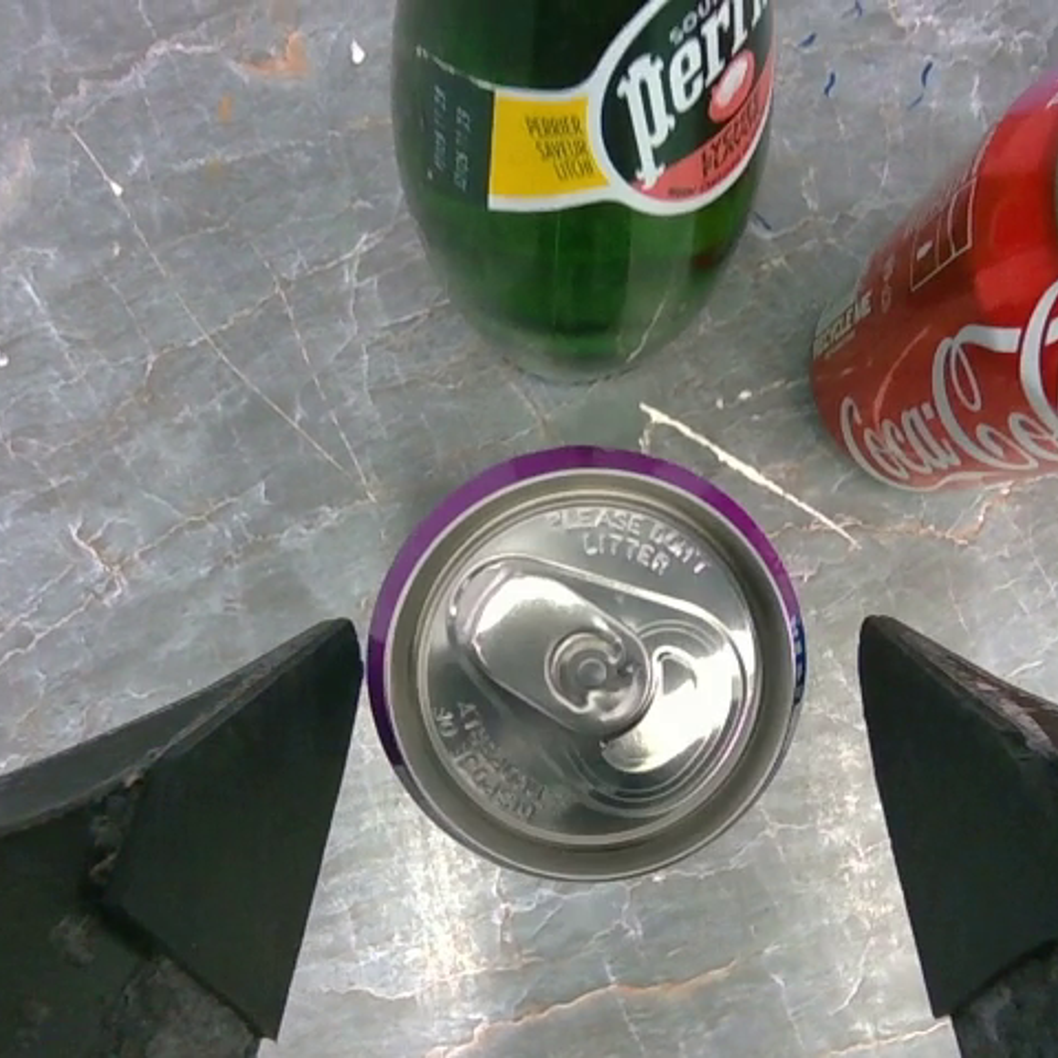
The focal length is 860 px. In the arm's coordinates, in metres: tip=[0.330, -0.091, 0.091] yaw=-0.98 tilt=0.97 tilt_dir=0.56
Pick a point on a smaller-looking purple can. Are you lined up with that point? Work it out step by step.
Smaller-looking purple can: pixel (589, 660)
Where the gripper would land if lowered vertically: (605, 638)
Error right in the picture ≈ -0.003 m
Error up in the picture ≈ -0.001 m
Picture right, in the arm's axes = (cos(yaw), sin(yaw)) = (cos(-0.98), sin(-0.98)) = (0.557, -0.830)
Picture up, in the arm's axes = (-sin(yaw), cos(yaw)) = (0.830, 0.557)
Move = error right * picture right + error up * picture up = -0.003 * (0.557, -0.830) + (-0.001) * (0.830, 0.557) = (-0.003, 0.002) m
New position = tip + move = (0.330, -0.091) + (-0.003, 0.002) = (0.327, -0.089) m
Distance to move = sqrt((-0.003)^2 + 0.002^2) = 0.004 m
Lined up (within 0.02 m)? 0.004 < 0.02, so yes
